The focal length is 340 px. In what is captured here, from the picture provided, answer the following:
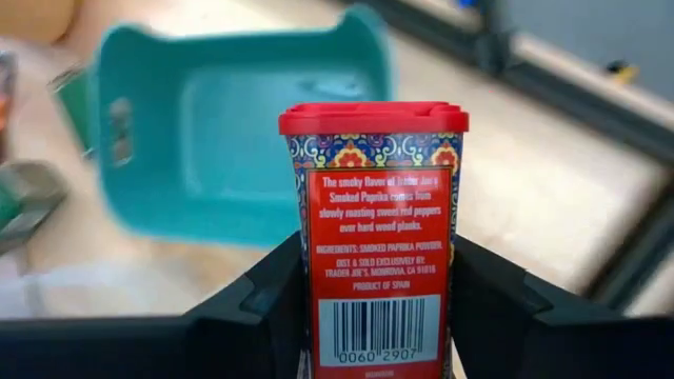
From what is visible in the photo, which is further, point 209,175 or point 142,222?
point 209,175

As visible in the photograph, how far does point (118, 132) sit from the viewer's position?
0.25 m

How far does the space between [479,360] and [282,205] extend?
0.23 meters

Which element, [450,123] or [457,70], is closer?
[450,123]

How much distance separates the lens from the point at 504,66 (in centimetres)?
24.0

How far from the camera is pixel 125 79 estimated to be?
25.1 centimetres

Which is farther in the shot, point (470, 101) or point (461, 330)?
point (470, 101)

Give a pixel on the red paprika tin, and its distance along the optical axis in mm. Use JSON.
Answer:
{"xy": [371, 237], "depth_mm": 82}

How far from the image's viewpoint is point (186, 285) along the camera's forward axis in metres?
0.34

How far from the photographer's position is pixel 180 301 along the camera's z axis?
33.8 cm

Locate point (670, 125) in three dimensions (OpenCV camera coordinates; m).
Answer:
(0.222, -0.041, 0.224)

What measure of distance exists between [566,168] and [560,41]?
94mm

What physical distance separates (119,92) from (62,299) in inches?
10.52

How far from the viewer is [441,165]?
0.265 feet

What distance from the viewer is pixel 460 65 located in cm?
25.9

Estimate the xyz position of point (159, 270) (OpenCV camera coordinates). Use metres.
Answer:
(-0.177, 0.082, 0.339)

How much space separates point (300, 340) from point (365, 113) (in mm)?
60

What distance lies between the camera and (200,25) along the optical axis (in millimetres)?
301
